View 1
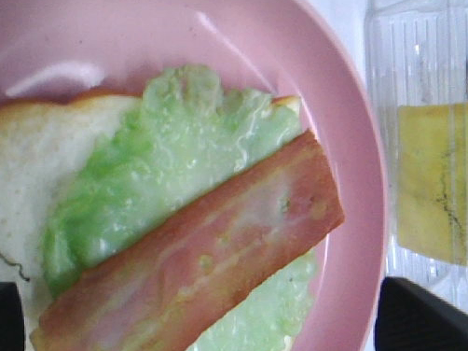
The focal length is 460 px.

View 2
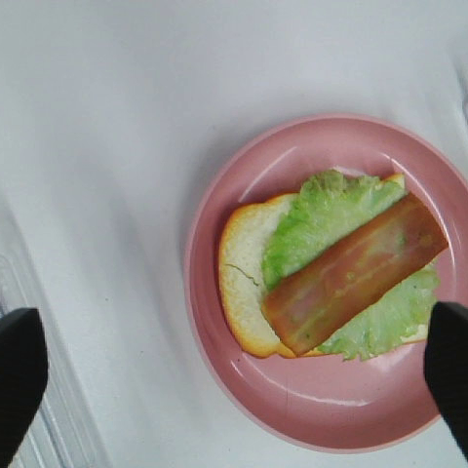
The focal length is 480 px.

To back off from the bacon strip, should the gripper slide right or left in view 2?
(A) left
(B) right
A

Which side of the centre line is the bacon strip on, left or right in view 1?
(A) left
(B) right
A

